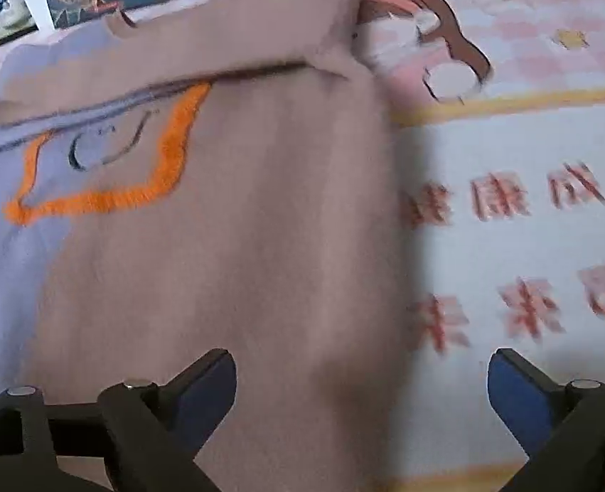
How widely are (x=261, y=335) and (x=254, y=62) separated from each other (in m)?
0.197

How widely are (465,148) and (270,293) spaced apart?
0.123 m

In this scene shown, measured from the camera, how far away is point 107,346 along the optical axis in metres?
0.218

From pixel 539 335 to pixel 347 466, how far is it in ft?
0.278

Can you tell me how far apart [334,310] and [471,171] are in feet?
0.326

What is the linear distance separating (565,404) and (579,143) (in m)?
0.192

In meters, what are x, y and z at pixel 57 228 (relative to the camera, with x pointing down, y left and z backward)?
(-0.009, 0.140, -0.280)

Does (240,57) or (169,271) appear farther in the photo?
(240,57)

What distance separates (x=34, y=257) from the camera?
26.9 cm

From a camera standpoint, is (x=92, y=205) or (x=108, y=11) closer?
(x=92, y=205)

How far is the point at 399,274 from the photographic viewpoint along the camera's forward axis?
0.208 meters

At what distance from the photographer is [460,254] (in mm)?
214

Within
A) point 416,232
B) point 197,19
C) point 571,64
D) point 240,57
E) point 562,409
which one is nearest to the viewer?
point 562,409

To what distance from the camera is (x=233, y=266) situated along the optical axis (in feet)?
0.756

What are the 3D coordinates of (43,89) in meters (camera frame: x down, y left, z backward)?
(-0.125, 0.217, -0.387)

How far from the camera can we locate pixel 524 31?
0.318m

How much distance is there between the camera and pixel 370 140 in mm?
260

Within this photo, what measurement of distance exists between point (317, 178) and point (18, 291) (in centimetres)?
17.0

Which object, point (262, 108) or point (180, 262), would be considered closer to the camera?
point (180, 262)

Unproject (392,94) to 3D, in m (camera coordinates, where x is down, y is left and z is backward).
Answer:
(-0.089, -0.052, -0.300)

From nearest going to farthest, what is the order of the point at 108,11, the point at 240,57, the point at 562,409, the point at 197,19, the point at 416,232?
the point at 562,409
the point at 416,232
the point at 240,57
the point at 197,19
the point at 108,11

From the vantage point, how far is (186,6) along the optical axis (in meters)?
0.487

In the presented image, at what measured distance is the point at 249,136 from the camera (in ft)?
0.943
